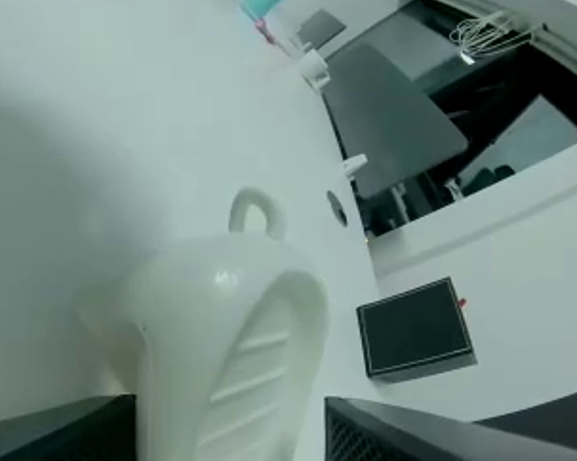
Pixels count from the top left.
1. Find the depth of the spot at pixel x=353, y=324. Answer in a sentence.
The camera sees the spot at pixel x=353, y=324 at a depth of 327 millimeters.
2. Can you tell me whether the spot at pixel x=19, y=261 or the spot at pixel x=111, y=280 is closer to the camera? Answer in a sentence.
Of the two, the spot at pixel x=19, y=261 and the spot at pixel x=111, y=280, the one nearest the camera is the spot at pixel x=19, y=261.
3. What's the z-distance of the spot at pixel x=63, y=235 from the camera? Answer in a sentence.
From the look of it, the spot at pixel x=63, y=235 is 101 millimeters from the camera.
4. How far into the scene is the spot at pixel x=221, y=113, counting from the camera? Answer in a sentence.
Along the camera's viewing axis, the spot at pixel x=221, y=113 is 287 millimeters out.
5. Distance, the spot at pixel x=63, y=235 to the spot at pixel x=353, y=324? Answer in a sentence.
A straight line from the spot at pixel x=63, y=235 to the spot at pixel x=353, y=324 would be 305 millimeters long.
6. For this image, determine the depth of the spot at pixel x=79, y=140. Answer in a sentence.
The camera sees the spot at pixel x=79, y=140 at a depth of 126 millimeters.
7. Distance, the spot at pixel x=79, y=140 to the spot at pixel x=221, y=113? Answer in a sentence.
The straight-line distance between the spot at pixel x=79, y=140 and the spot at pixel x=221, y=113 is 183 millimeters.
